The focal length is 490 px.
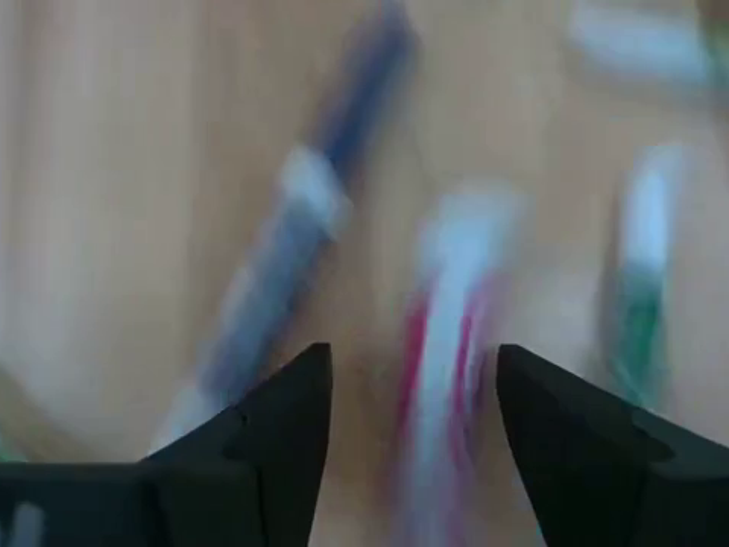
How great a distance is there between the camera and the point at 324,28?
5.27 inches

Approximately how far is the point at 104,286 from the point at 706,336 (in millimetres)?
144

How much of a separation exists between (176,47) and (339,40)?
0.046 meters

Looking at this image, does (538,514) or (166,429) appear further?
(166,429)

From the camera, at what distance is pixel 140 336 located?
120 millimetres

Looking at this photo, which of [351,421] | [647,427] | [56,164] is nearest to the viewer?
[647,427]

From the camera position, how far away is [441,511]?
0.347ft

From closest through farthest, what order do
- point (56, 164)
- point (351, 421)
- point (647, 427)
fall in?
point (647, 427) → point (351, 421) → point (56, 164)

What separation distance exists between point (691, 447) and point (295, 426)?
53 mm

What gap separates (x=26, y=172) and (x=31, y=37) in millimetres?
42

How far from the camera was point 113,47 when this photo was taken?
0.453 ft

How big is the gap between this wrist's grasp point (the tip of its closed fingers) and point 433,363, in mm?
6

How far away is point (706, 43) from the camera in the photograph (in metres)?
0.124

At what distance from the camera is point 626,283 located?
113 mm

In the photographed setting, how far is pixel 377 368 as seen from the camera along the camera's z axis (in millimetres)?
114

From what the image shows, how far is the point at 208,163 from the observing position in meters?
0.128

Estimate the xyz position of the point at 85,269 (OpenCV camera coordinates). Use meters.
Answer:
(-0.071, -0.001, 0.125)

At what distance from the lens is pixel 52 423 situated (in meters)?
0.117

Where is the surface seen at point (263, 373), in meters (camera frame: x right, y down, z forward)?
(-0.024, 0.024, 0.116)

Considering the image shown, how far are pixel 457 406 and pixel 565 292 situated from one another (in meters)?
0.036

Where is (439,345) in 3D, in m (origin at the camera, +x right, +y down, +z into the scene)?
(0.017, 0.017, 0.114)

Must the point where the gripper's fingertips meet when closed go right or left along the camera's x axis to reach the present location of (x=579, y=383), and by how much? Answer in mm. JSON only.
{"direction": "right", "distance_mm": 25}

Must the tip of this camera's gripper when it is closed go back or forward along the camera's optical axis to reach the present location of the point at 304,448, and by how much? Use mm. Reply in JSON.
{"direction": "back", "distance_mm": 31}

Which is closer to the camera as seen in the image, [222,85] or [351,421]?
[351,421]

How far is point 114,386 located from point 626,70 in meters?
0.150

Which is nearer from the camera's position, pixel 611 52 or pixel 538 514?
pixel 538 514

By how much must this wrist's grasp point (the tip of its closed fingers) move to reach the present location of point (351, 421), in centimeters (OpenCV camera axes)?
(-1.4, 1.5, 0.3)
